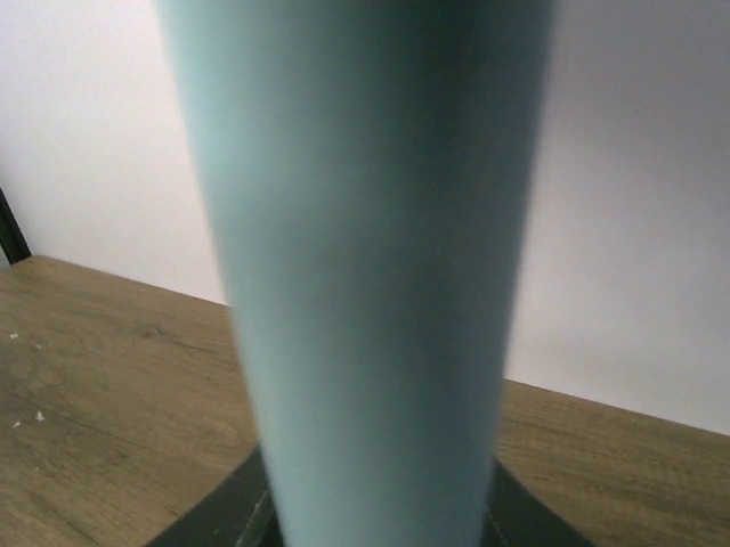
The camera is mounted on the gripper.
Comparing the surface at <92, 171> and the surface at <687, 521>, the smaller distance from the camera belongs to the surface at <687, 521>.
The surface at <607, 292> sits 15 inches from the camera.
The distance separating the surface at <649, 58> and the surface at <92, 171> is roughly 26 inches.
From the camera's viewpoint, the farther of the surface at <127, 147> and the surface at <649, 58> is the surface at <127, 147>.
The surface at <587, 494> appears at a camera distance of 14 inches.
The depth of the surface at <22, 67> is 23 inches.
